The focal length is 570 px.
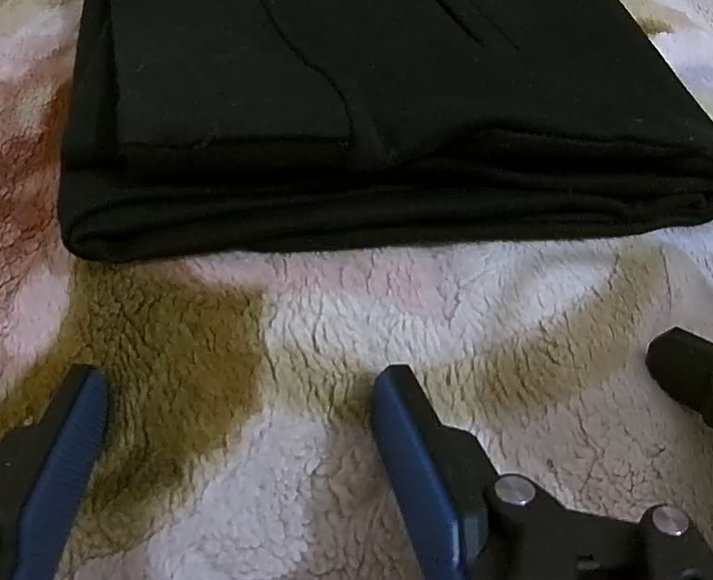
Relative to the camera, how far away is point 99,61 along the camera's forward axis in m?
0.128

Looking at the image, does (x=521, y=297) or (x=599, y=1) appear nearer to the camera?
(x=521, y=297)

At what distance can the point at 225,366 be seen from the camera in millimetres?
121

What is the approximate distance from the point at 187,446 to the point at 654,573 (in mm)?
90

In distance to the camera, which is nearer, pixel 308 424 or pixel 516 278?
pixel 308 424

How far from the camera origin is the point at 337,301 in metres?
0.134

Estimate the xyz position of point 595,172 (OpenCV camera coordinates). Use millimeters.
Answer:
(68, -30, 147)

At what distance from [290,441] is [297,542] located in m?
0.022

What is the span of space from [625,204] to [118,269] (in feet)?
0.475

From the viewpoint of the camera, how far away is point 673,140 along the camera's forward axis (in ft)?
0.464

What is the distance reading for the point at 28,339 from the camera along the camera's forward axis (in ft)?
0.391

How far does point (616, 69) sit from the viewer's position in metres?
0.170

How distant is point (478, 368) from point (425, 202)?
4.2 centimetres

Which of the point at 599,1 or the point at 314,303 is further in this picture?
the point at 599,1

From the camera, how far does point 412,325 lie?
13.5cm

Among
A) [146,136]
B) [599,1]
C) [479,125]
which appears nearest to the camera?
[146,136]

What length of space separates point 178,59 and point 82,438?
0.090 metres

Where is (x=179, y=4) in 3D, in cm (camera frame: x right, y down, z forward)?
(-4.9, -8.3, 14.4)

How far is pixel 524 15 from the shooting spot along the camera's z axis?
18.1 centimetres

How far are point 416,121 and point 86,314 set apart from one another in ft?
0.295

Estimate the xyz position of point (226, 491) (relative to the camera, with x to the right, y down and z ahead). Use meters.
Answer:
(-0.024, 0.041, 0.106)

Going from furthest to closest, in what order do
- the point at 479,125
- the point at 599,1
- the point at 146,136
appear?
the point at 599,1, the point at 479,125, the point at 146,136

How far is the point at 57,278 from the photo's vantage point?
128 mm
